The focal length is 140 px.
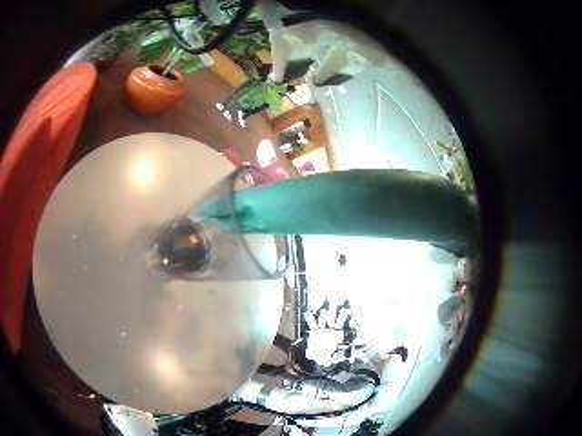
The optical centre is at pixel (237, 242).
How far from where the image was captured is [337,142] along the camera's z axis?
12.175ft

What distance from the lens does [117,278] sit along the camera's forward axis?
195 mm

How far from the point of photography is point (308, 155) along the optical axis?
4.901 metres

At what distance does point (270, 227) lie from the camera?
3.50 inches

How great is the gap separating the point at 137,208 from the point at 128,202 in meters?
0.023

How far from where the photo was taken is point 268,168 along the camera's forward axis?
127.8 cm

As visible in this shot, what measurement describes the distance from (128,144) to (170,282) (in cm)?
36.0

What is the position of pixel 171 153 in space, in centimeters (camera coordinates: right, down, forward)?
(-19.3, -26.1, 33.2)

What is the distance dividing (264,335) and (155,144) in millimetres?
771

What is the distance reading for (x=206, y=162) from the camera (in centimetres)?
43.6

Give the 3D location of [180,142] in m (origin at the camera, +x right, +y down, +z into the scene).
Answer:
(-0.184, -0.325, 0.362)

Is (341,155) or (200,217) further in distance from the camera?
(341,155)

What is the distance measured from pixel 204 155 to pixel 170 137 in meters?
0.140

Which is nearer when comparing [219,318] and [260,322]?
[219,318]

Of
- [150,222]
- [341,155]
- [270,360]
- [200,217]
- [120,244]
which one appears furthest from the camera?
[341,155]

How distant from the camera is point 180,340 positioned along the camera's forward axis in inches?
10.03

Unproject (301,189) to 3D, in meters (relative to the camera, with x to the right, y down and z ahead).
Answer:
(0.034, -0.028, 0.066)

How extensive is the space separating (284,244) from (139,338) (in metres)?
0.314

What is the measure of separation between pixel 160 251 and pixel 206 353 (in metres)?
0.301

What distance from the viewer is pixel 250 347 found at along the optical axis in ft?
1.349

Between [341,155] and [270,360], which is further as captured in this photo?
[341,155]

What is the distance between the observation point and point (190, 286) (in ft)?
1.017

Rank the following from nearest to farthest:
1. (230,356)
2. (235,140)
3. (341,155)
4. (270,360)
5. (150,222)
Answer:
1. (150,222)
2. (230,356)
3. (270,360)
4. (235,140)
5. (341,155)
